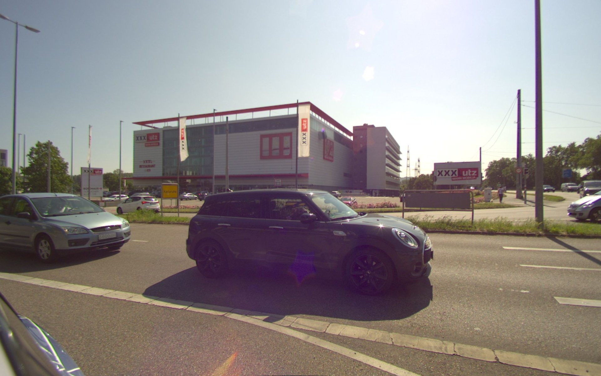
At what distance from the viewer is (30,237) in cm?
677

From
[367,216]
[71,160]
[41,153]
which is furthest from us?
[71,160]

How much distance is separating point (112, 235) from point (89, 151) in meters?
43.8

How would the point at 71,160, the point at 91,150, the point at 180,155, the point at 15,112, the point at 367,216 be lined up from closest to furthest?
the point at 367,216 < the point at 15,112 < the point at 180,155 < the point at 91,150 < the point at 71,160

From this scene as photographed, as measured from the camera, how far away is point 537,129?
9.01 metres

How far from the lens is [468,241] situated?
8.00 metres

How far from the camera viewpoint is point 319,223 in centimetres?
448

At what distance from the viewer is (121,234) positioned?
24.2ft

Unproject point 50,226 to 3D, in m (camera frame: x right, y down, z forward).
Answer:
(-5.24, 0.82, 6.68)

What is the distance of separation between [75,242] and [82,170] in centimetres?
4656

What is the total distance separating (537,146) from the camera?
29.8 feet

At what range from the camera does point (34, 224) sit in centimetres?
681

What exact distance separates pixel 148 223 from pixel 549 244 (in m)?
14.1

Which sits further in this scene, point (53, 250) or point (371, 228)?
point (53, 250)

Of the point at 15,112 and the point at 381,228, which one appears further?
the point at 15,112

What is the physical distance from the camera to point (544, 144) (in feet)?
29.2

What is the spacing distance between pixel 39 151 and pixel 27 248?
54.3 metres

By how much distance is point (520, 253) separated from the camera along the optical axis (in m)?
6.44

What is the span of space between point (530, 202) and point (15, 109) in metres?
43.0

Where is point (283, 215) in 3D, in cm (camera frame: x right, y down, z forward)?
(-20, 45, 499)

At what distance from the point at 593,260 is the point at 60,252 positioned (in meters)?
10.4

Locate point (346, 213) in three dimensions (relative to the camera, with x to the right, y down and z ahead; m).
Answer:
(0.94, 0.47, 5.75)

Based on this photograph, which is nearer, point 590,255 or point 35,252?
point 590,255
